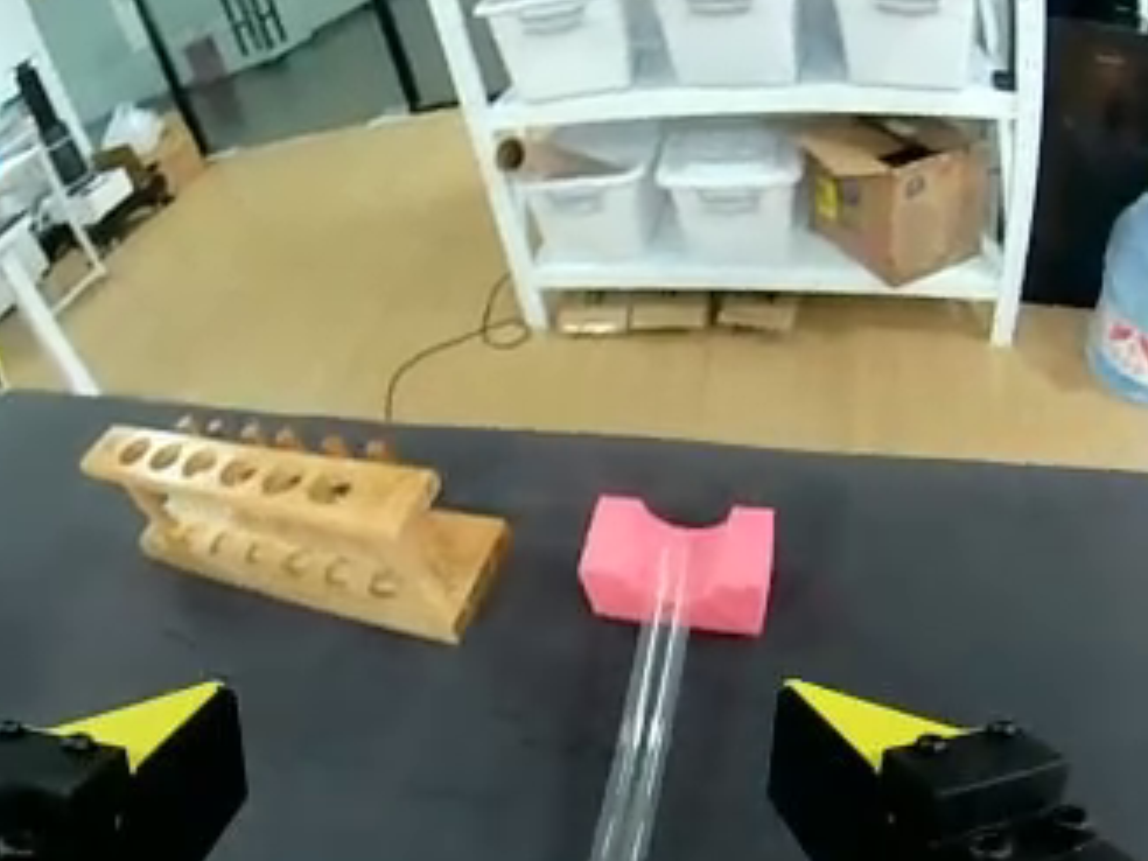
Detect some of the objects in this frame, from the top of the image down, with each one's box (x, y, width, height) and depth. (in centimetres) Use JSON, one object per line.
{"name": "white metal shelf", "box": [483, 70, 535, 66], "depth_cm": 132.2}
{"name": "cardboard box", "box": [802, 122, 188, 165], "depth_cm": 125.1}
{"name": "white plastic bin", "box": [658, 126, 147, 140], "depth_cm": 141.1}
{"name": "white plastic bin", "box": [518, 133, 147, 129], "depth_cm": 161.3}
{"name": "white metal shelf", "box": [536, 224, 465, 77], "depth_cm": 148.6}
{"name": "wooden test tube rack", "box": [80, 427, 428, 217], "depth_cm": 41.8}
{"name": "pink block", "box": [581, 497, 196, 140], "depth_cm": 29.2}

